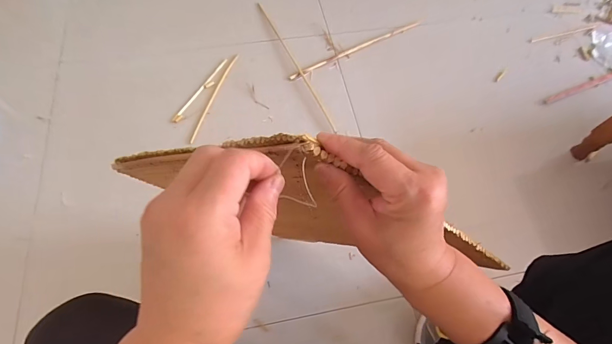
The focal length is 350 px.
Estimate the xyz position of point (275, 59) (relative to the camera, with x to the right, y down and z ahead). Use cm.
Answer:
(-8.9, -32.7, 101.5)

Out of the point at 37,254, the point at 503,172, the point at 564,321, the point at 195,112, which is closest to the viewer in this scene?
the point at 564,321

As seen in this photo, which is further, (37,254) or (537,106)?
(537,106)

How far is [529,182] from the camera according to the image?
3.619 ft

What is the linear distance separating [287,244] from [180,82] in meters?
0.552

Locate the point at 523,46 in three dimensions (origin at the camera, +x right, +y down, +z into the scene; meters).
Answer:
(0.682, -0.394, 1.092)

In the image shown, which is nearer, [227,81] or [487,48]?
[227,81]

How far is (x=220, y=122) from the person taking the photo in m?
0.927

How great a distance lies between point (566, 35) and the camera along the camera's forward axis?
43.67 inches

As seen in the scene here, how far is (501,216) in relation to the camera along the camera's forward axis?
118.6 centimetres

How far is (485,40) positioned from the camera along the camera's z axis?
109.6 cm

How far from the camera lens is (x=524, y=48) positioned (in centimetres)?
108.8

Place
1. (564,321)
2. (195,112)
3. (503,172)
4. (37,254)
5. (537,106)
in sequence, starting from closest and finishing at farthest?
(564,321)
(37,254)
(195,112)
(537,106)
(503,172)

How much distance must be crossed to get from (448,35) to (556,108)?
38.1 centimetres

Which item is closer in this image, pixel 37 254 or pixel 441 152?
pixel 37 254

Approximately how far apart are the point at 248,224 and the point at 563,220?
1.160 m

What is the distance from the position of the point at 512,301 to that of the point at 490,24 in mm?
1112

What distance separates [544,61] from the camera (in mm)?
1075

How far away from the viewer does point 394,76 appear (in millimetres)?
1121

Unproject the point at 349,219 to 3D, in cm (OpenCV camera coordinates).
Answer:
(3.1, 3.4, 24.8)

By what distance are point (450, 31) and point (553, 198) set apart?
0.599 metres

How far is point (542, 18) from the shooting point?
1138mm

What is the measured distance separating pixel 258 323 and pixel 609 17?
1456 millimetres
